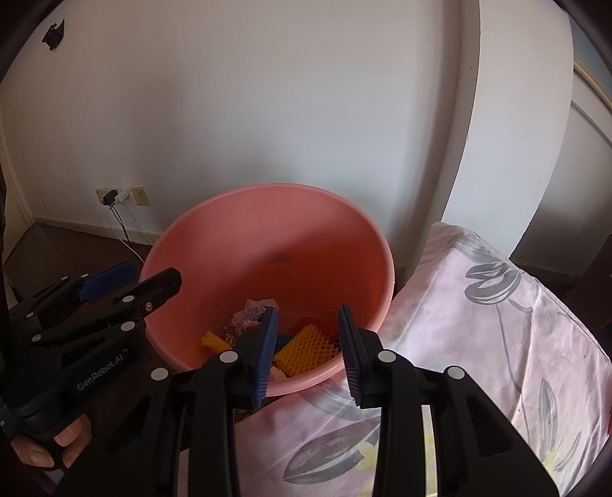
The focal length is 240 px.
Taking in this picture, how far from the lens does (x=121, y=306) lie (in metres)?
0.088

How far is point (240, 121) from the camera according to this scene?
1.687ft

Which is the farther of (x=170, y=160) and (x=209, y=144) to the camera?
(x=170, y=160)

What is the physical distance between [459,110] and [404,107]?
0.126m

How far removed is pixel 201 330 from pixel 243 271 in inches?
4.14

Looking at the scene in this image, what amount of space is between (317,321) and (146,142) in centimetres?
76.1

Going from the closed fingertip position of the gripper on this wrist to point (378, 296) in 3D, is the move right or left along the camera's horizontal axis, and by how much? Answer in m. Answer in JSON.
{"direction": "right", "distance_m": 0.052}

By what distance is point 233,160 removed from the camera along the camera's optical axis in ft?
1.970

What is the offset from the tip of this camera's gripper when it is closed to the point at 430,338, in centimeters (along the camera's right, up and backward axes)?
(9.9, -3.4, -3.5)

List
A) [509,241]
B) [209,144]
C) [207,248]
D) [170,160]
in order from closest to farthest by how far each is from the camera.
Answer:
[207,248]
[509,241]
[209,144]
[170,160]

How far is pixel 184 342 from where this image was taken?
193 millimetres

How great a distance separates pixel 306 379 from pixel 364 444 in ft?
0.218

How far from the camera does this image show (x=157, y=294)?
11.6cm

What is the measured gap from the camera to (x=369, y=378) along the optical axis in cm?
7.1

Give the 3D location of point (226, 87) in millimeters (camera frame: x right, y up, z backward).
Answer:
(-202, 406, -450)

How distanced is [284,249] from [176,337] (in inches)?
7.26

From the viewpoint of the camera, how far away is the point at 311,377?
0.120m

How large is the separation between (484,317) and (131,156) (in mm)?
1020

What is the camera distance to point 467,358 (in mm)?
150

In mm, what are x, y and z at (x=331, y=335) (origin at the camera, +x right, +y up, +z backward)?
(31, -112, -299)

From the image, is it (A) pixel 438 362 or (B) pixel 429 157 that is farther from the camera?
(B) pixel 429 157

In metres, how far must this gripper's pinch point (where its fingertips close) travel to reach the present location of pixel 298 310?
0.250

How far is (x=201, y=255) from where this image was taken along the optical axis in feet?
0.850

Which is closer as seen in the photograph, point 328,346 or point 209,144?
point 328,346

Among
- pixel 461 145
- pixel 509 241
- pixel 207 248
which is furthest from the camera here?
pixel 509 241

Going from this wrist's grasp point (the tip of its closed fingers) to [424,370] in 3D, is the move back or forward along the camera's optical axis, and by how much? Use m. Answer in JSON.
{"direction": "back", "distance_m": 0.056}

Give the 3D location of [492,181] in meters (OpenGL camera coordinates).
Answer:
(0.395, 0.151, -0.373)
